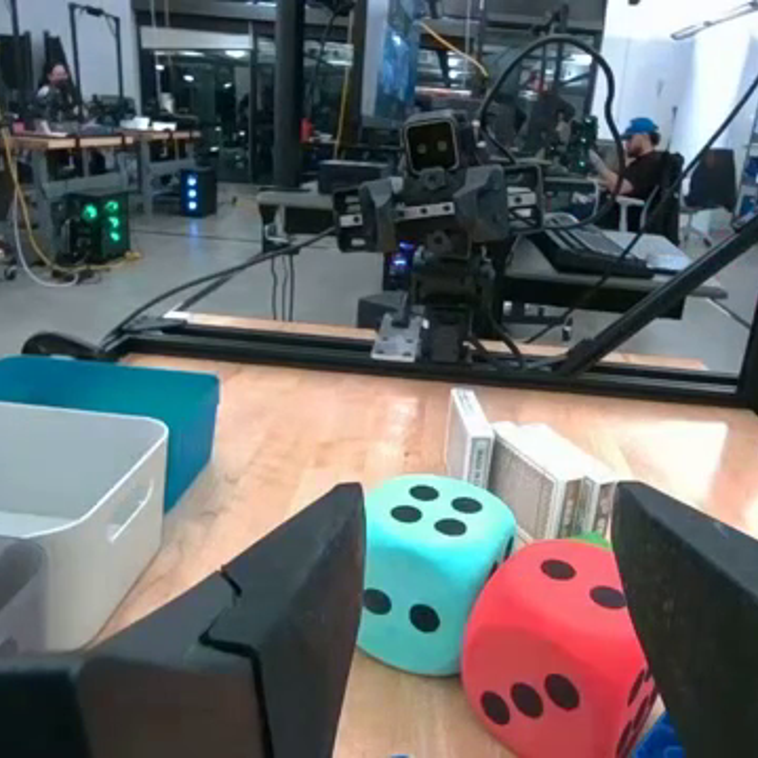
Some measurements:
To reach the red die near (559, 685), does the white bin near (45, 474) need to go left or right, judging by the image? Right.
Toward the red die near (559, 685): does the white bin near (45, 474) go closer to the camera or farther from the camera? Closer.
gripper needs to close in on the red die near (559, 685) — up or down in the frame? Down.
